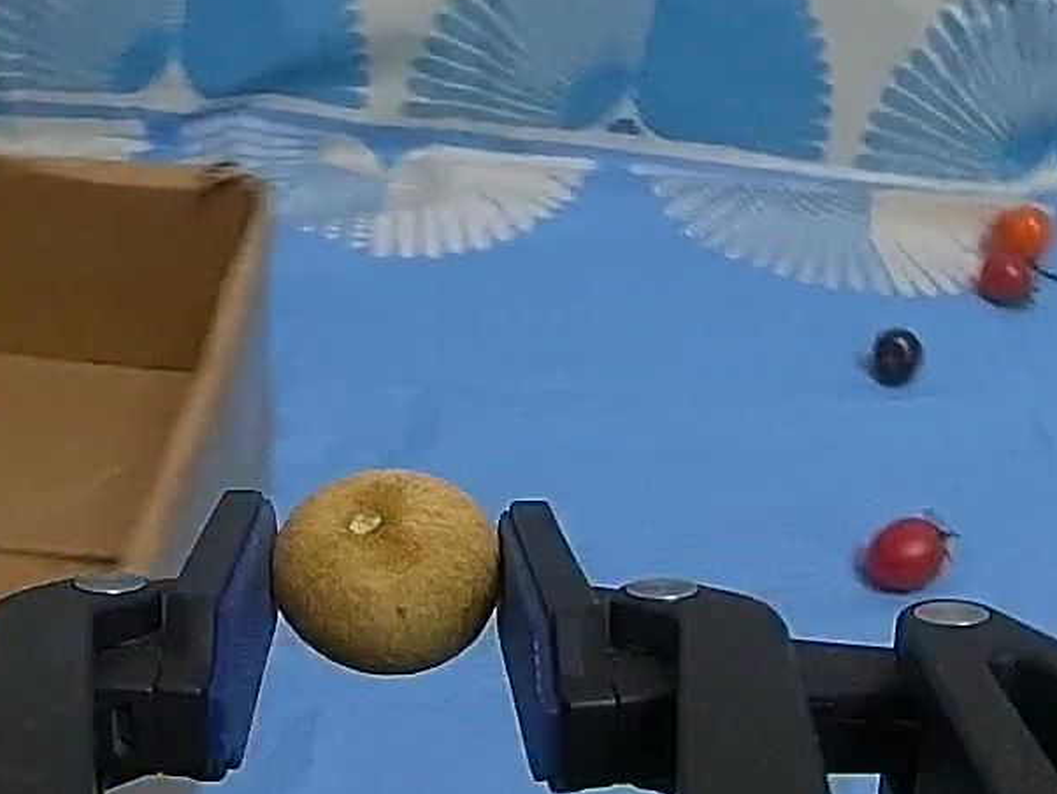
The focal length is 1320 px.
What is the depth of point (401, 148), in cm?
85.6
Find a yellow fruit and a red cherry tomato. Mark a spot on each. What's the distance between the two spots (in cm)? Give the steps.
Yellow fruit: pixel (387, 563), depth ≈ 12.9 cm
Red cherry tomato: pixel (905, 554), depth ≈ 50.3 cm
Offset in the image plane ≈ 23.7 cm
Depth offset = 50.3 − 12.9 = 37.4 cm
Total distance = √(offset in the image plane² + depth offset²) = √(23.7² + 37.4²) = 44.3 cm
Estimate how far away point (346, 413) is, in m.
0.62
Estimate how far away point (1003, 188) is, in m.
0.82
